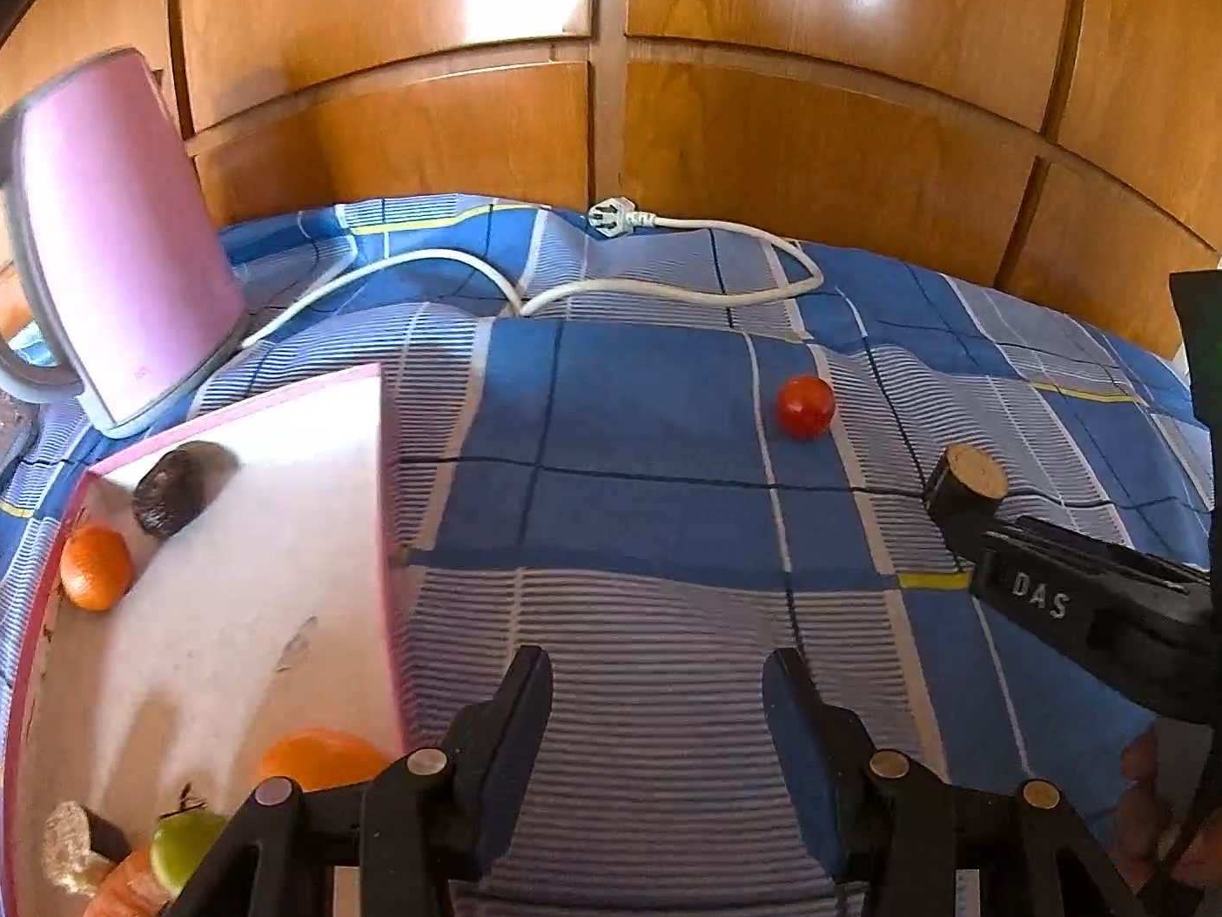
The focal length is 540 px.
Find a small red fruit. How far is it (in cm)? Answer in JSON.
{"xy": [802, 400], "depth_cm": 22.2}
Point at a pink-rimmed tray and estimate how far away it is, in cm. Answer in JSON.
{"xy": [251, 628], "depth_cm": 14.5}
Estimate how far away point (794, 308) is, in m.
0.300
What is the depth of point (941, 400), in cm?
26.0
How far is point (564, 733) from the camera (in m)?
0.142
